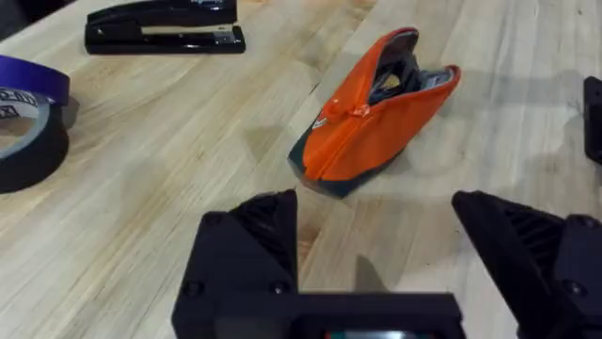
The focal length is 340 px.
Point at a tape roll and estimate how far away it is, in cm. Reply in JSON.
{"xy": [34, 85], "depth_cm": 28.2}
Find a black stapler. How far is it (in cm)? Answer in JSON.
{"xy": [116, 34], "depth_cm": 39.1}
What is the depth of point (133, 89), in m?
0.382
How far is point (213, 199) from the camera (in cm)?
33.6
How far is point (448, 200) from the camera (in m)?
0.399
